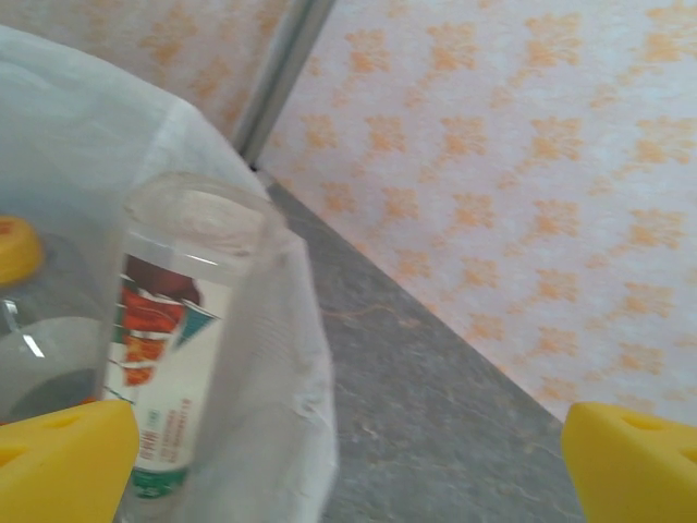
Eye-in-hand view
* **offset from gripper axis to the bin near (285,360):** left by 2.6 cm, down by 4.1 cm
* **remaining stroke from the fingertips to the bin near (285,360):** 7.2 cm
